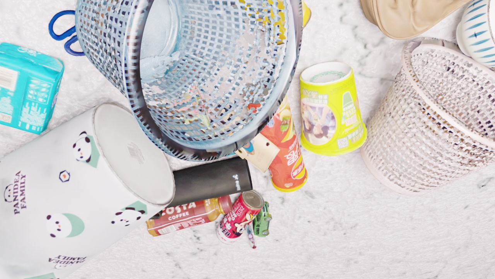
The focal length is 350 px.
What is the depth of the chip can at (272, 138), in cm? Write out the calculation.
Edges: (287, 98), (238, 155)
Physical span across the line of sight ≈ 13.1 cm
Span in the image = sqrt((287 - 238)^2 + (155 - 98)^2) = 75 px
Depth = focal length * physical span / span in the image = 350 * 13.1 / 75 = 61.1 cm
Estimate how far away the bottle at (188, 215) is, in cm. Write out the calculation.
Edges: (147, 226), (232, 203)
Physical span across the line of sight ≈ 18.2 cm
Span in the image = sqrt((232 - 147)^2 + (226 - 203)^2) = 88 px
Depth = focal length * physical span / span in the image = 350 * 18.2 / 88 = 72.4 cm
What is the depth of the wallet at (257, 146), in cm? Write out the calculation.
Edges: (258, 104), (242, 158)
Physical span across the line of sight ≈ 9.7 cm
Span in the image = sqrt((258 - 242)^2 + (158 - 104)^2) = 56 px
Depth = focal length * physical span / span in the image = 350 * 9.7 / 56 = 60.6 cm
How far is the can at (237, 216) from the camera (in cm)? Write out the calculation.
Edges: (258, 192), (221, 241)
Physical span across the line of sight ≈ 13.2 cm
Span in the image = sqrt((258 - 221)^2 + (241 - 192)^2) = 61 px
Depth = focal length * physical span / span in the image = 350 * 13.2 / 61 = 75.7 cm
